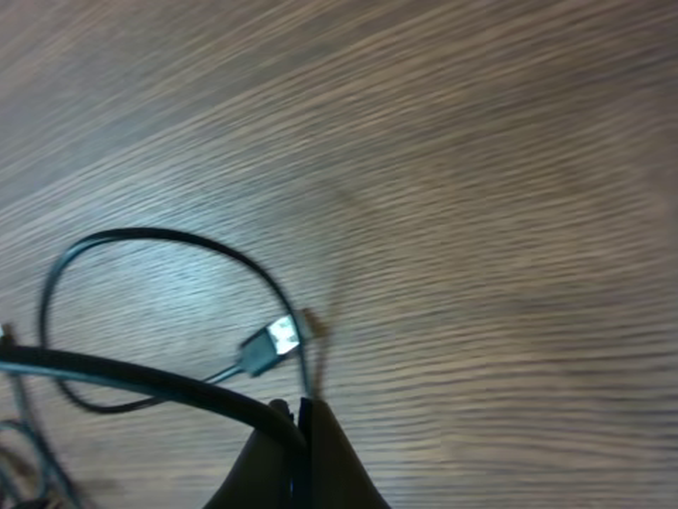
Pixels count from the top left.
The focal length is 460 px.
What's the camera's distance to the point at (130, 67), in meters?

0.189 m

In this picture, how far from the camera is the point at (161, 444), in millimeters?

197 mm

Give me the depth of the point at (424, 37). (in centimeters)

14.9 cm

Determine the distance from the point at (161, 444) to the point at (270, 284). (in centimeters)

9.3 cm

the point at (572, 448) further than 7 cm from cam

Yep

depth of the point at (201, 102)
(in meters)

0.178 m

